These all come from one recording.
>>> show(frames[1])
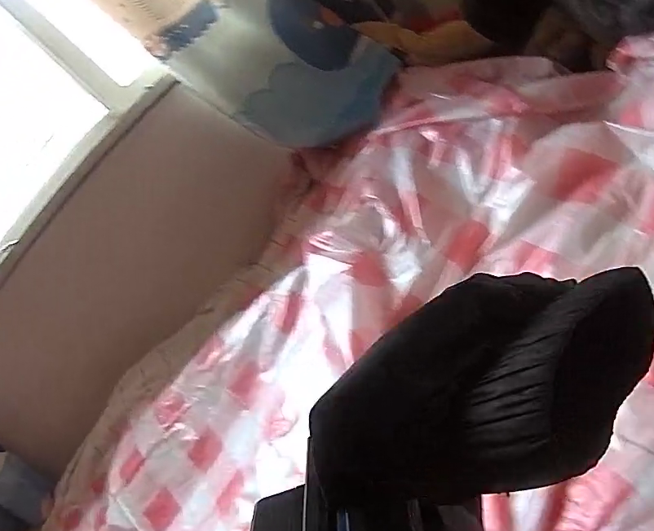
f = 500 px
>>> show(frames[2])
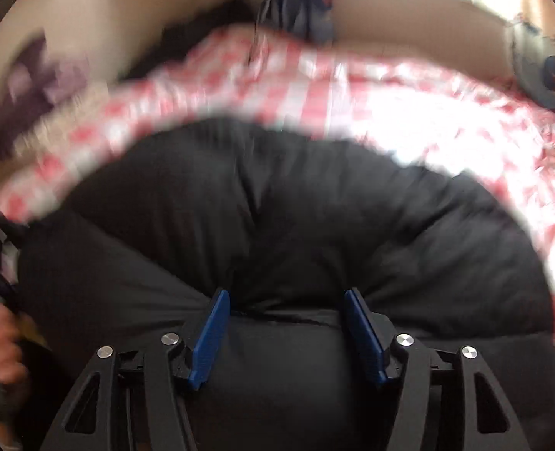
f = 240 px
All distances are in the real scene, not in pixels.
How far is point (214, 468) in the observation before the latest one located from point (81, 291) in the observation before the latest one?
Roughly 55.0 cm.

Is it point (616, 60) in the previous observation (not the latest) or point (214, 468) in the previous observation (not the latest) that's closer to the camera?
Point (616, 60) in the previous observation (not the latest) is nearer the lens.

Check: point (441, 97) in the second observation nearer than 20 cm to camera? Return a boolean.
False

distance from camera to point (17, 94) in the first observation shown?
It's roughly 93.7 cm from the lens.

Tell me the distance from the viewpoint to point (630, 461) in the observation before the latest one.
The camera is 22.6 cm from point (630, 461) in the observation before the latest one.

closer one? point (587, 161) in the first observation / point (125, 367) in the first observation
Point (587, 161) in the first observation is closest.

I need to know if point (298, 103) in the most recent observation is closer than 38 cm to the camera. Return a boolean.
False

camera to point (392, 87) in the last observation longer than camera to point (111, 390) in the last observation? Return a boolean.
True

